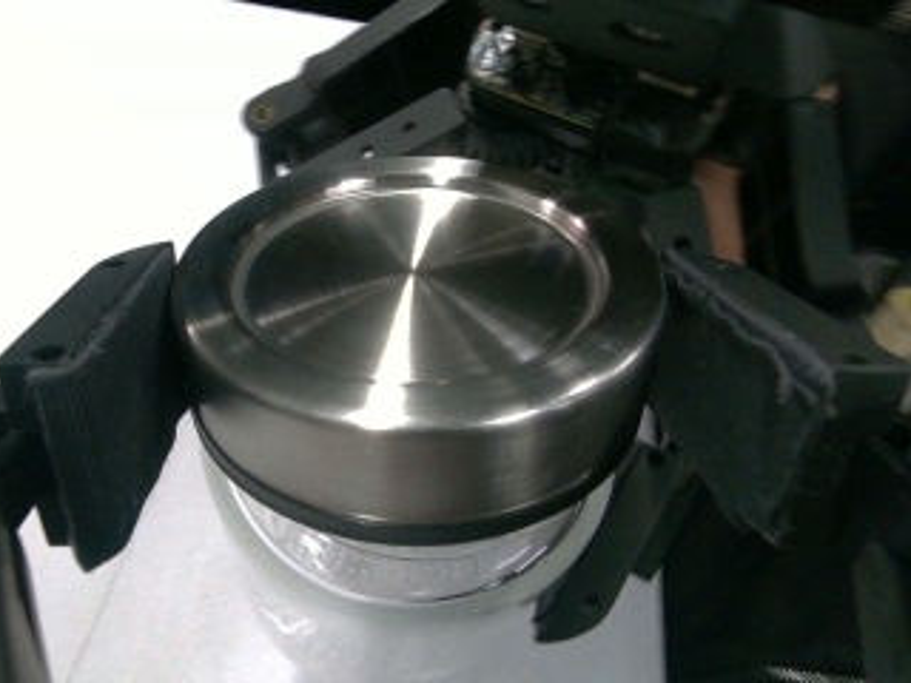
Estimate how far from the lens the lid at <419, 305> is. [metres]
Close to 0.087 m.
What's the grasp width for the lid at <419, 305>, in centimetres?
Approximately 6.0 cm.
